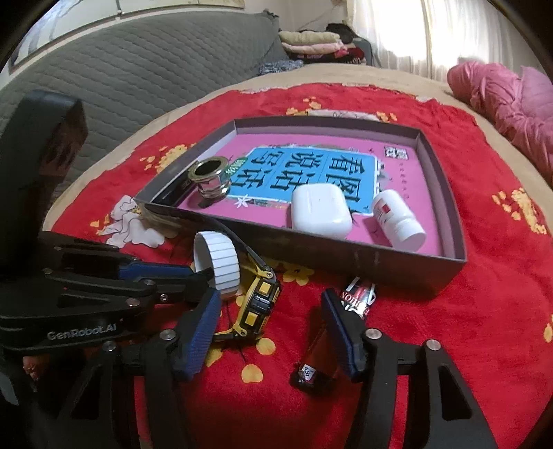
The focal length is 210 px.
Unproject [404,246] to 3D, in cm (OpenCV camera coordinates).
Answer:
(8.7, 0.6, 12.1)

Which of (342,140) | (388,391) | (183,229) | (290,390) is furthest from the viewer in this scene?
(342,140)

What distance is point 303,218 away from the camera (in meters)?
0.147

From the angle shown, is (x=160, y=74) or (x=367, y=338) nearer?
(x=367, y=338)

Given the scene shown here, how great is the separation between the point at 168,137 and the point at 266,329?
0.467 metres

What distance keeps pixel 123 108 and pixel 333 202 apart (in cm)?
83.5

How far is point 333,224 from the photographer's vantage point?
0.460 feet

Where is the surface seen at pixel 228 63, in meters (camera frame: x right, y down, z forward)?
(-0.246, -0.981, 0.889)

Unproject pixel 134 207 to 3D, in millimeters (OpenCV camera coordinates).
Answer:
(-182, -39, 237)

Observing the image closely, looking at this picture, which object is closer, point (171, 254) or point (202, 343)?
point (202, 343)

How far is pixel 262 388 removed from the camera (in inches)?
3.99

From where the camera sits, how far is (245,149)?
11.54 inches

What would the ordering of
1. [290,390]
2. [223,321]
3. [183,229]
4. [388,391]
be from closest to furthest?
[388,391]
[290,390]
[223,321]
[183,229]

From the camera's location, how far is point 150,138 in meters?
0.440

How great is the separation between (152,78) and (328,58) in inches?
56.21

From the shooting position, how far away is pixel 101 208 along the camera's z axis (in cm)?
26.5

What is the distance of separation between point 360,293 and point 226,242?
9.2 centimetres

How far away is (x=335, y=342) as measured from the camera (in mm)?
84

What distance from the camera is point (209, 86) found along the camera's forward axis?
84.2 cm

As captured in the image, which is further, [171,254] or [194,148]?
[194,148]

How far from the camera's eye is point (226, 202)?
0.690 ft

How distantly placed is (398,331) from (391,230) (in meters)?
0.067

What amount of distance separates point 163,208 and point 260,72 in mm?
1404
